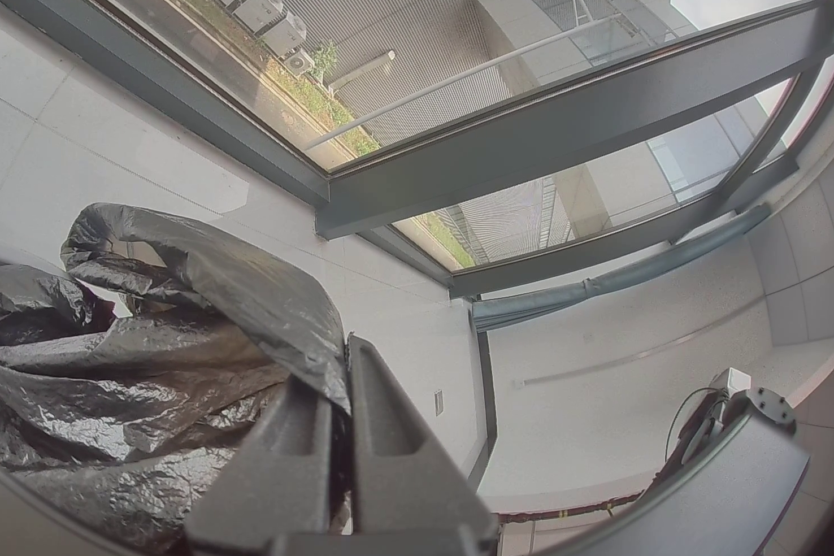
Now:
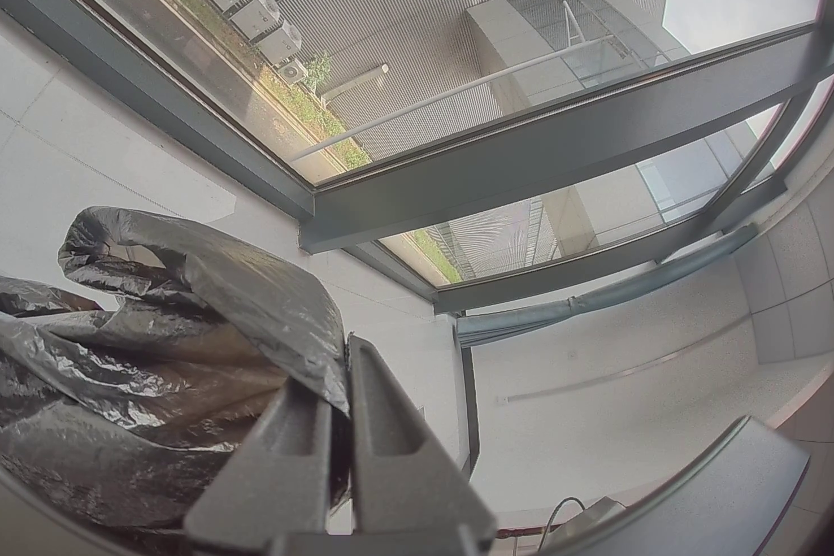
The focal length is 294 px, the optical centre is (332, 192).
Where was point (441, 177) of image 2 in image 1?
[451, 159]
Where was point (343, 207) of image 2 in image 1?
[356, 192]
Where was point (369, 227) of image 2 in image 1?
[382, 212]
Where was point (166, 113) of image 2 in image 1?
[180, 106]
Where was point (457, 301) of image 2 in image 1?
[472, 285]
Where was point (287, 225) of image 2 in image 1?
[303, 211]
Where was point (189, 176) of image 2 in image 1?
[204, 166]
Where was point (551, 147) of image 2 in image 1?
[560, 125]
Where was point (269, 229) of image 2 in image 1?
[284, 216]
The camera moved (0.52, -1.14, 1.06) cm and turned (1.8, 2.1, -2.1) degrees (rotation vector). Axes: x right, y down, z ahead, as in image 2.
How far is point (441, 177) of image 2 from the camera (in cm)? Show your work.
Match in image 1: (451, 159)
Lens distortion: small
Corrected for the turn = (451, 159) rotated by (-1.8, -2.1, 2.1) degrees = (439, 173)
Parallax in y = 173 - 177 = -4 px, too small to triangulate
Depth: about 64.2 cm
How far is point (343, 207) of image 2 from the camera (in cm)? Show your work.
Match in image 1: (356, 192)
Lens distortion: small
Corrected for the turn = (356, 192) rotated by (-1.8, -2.1, 2.1) degrees = (345, 202)
Parallax in y = 202 - 207 = -5 px, too small to triangulate
Depth: about 74.8 cm
